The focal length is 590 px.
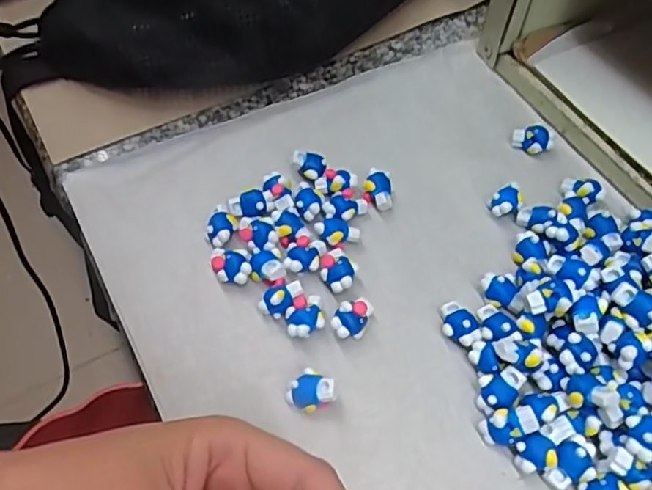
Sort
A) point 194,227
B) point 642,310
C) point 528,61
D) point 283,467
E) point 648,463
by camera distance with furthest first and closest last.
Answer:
point 528,61 > point 194,227 > point 642,310 > point 648,463 > point 283,467

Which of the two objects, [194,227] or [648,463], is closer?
[648,463]

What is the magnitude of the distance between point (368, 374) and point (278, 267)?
2.46 inches

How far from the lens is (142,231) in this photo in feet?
0.98

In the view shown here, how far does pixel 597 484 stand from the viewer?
0.22m

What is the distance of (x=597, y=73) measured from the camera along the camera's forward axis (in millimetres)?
370

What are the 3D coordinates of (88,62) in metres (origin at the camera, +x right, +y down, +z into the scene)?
(-0.137, -0.105, 0.340)

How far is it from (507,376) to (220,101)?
21.5 centimetres

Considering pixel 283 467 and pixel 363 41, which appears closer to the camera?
pixel 283 467

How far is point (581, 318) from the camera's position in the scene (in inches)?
9.74

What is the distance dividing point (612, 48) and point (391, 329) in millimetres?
235

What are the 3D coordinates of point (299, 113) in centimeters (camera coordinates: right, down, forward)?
(-1.5, -7.4, 33.1)

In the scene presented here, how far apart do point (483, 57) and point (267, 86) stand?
0.14 m

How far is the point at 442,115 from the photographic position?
338 millimetres

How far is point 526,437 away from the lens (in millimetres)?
229

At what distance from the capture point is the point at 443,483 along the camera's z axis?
0.23 m

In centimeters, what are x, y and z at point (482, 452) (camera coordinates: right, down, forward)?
(6.2, 8.3, 23.4)

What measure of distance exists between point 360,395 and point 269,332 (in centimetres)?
4.9

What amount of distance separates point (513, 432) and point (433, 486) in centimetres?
3.8

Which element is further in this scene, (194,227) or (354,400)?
(194,227)

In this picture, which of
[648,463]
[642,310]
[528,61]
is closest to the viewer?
[648,463]

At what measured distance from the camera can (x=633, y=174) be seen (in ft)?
1.00

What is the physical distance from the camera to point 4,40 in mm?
343
